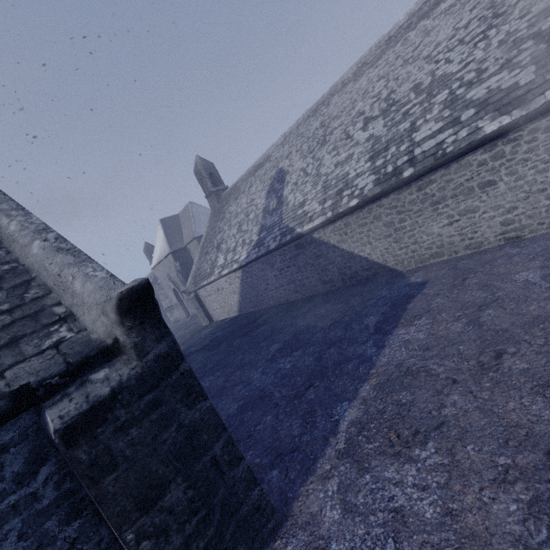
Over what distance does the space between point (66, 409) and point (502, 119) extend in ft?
32.3

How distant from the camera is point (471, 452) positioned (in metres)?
2.97

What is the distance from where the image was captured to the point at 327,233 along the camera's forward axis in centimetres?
1129

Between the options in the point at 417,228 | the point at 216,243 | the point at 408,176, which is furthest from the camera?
the point at 216,243

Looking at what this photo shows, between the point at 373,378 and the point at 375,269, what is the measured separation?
6317 millimetres

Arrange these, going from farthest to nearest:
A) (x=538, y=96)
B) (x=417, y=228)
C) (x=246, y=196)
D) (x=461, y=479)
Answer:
(x=246, y=196), (x=417, y=228), (x=538, y=96), (x=461, y=479)

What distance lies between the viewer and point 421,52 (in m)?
10.3

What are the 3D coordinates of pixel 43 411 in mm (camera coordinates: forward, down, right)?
(2484, 1231, -2092)

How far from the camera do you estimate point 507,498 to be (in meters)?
2.46

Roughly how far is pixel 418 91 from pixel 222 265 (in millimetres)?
13332

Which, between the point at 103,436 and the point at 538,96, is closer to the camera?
the point at 103,436

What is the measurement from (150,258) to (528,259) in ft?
149

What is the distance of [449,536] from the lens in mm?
2414

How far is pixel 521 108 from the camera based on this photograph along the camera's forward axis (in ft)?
21.1

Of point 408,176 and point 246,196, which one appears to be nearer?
point 408,176

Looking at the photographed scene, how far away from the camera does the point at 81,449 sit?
2.37m

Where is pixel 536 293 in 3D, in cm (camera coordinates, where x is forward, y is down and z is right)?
(494, 33, 470)

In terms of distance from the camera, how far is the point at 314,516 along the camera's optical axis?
3.18 meters

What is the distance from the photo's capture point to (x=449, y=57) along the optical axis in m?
8.98

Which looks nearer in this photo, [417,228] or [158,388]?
[158,388]

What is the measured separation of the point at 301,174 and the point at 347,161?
3.26 metres

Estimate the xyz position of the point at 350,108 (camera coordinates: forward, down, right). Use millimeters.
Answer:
(12750, -7710, 3486)

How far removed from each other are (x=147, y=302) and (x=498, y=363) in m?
4.74
